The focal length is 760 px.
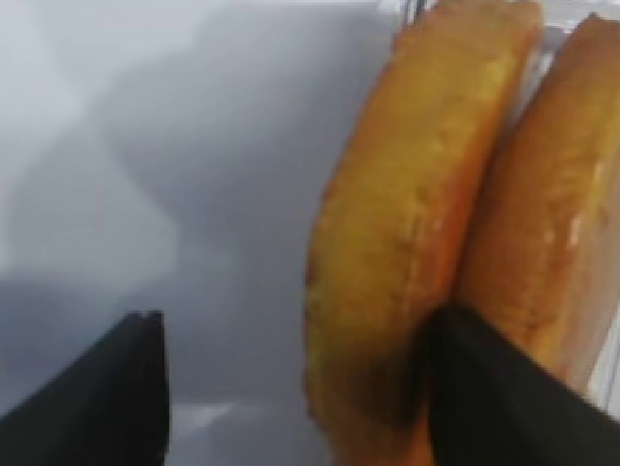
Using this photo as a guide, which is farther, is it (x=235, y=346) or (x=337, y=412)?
(x=235, y=346)

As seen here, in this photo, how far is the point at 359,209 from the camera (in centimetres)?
11.7

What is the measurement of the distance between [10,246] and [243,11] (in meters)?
0.084

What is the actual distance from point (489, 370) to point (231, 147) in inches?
4.52

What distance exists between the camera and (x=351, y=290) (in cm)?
11.8

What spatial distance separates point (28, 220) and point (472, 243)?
117 mm

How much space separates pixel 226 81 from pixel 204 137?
1.5 centimetres

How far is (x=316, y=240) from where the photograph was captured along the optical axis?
0.396 ft

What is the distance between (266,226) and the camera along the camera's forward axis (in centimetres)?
20.3

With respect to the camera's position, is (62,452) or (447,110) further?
(447,110)

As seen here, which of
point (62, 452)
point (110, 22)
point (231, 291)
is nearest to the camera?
point (62, 452)

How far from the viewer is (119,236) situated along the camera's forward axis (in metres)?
0.196

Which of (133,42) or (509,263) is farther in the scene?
(133,42)

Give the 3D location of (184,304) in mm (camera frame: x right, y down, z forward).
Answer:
(-34, 19, 204)

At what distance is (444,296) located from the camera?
125mm

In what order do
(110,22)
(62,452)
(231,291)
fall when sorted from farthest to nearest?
(231,291), (110,22), (62,452)

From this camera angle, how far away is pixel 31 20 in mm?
179

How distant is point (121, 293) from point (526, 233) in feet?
0.378

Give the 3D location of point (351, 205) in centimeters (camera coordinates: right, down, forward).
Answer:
(0.6, -0.4, 11.7)

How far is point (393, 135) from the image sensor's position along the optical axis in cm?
12.0

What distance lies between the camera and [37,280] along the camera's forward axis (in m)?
0.195

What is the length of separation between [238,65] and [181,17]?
1.8 centimetres

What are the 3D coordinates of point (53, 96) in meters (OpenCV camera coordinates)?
(-0.063, -0.033, 0.184)
